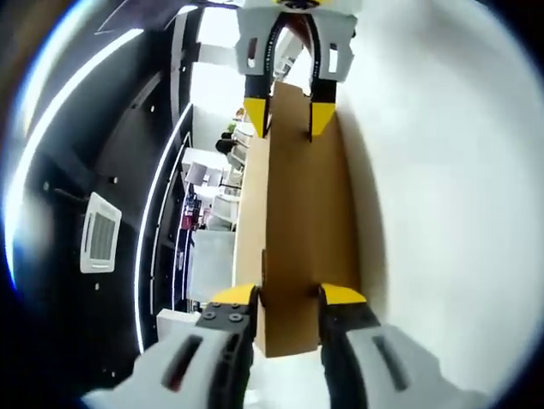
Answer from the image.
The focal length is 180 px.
[request] Along the viewing direction, how far away is point [372, 100]?
[reply] 0.5 feet
[request] Depth reading at point [161, 199]?
[reply] 14.4 feet
[request] Would point [159, 223] be farther from the viewpoint than point [423, 167]? Write 1 for yes and 0 for no.
[reply] 1
[request] Range to point [177, 159]?
[reply] 16.4 feet
[request] Which sits in front relative to the camera, point [164, 186] or point [169, 74]?
[reply] point [169, 74]
[request] In three-dimensional space, how far apart are point [372, 100] and point [423, 167]?
[reply] 0.4 feet
